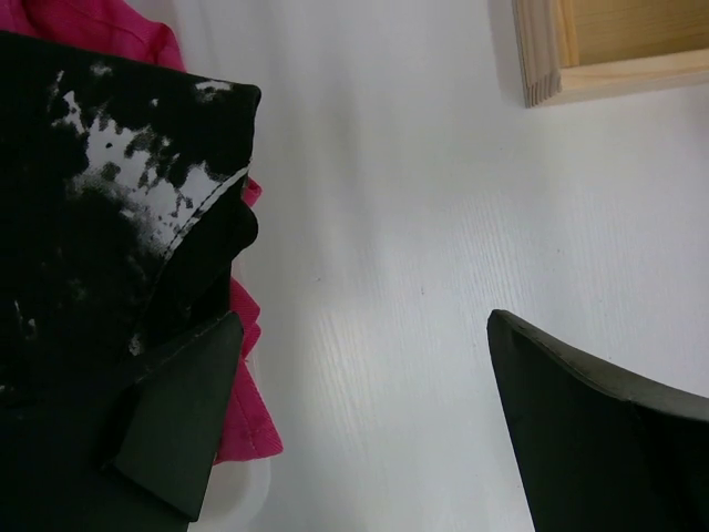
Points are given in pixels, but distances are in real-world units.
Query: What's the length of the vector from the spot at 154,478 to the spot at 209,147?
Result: It comes to 12.0 cm.
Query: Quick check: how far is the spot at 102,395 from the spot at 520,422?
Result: My estimate is 10.2 cm.
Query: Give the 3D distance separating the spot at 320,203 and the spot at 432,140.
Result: ~10.5 cm
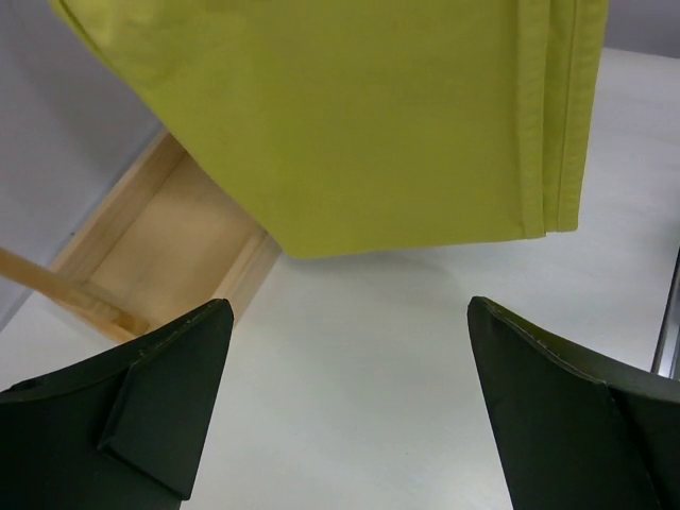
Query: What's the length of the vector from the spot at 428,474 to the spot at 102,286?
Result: It comes to 44.8 cm.
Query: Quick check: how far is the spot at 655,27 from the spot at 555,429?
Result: My estimate is 67.8 cm.
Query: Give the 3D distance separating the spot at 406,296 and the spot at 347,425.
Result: ~14.6 cm
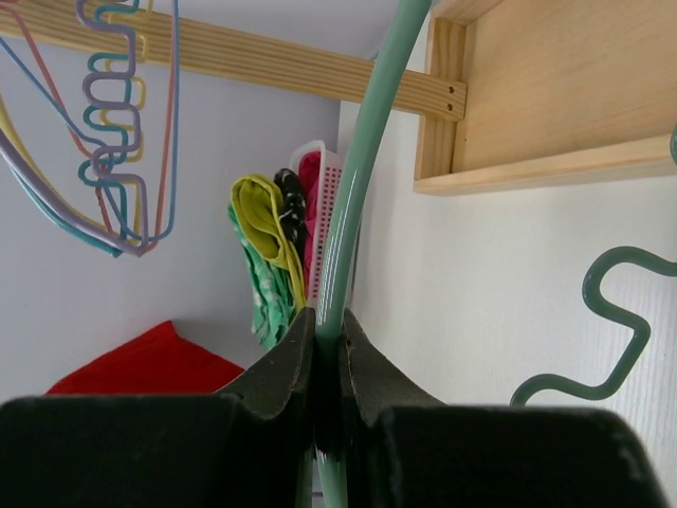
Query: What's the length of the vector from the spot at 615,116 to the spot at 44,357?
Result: It comes to 107.7 cm.
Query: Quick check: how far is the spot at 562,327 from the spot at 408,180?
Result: My estimate is 35.4 cm.
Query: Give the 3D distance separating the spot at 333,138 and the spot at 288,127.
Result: ~12.1 cm
